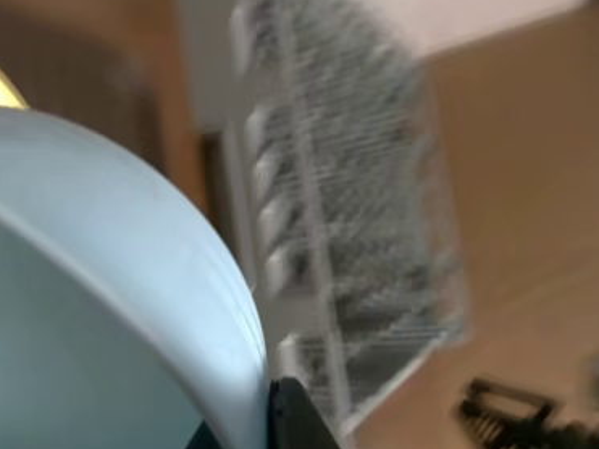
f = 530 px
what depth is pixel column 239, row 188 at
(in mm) 446
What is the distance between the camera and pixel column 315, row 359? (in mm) 423
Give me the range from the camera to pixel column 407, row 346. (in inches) 26.9
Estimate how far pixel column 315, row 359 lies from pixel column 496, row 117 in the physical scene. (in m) 0.701
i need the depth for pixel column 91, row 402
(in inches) 5.0
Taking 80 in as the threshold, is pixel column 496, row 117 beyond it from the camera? No.
